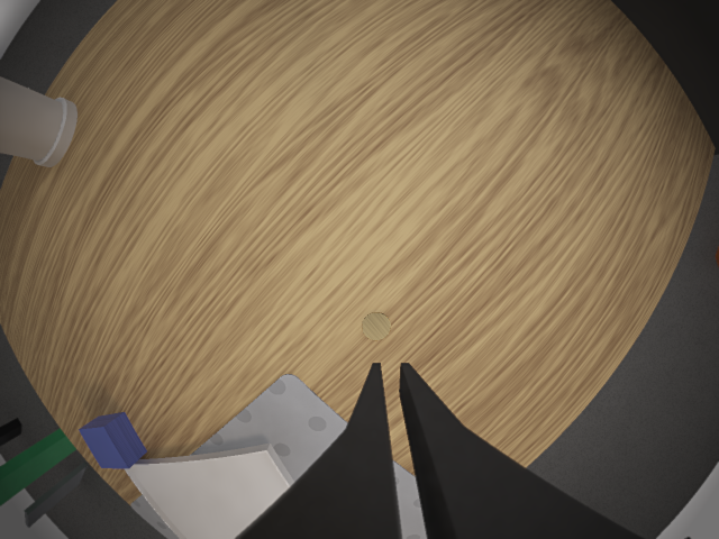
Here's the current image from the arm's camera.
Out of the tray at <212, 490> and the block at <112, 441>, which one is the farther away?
the tray

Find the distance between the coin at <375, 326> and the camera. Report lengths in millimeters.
Close to 234 millimeters.

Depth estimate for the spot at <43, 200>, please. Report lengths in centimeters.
The camera is 23.4 centimeters from the spot at <43, 200>.

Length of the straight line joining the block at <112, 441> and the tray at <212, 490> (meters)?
0.122 meters or so.

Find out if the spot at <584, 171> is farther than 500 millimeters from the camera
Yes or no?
No

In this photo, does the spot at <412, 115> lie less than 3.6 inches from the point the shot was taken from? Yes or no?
No

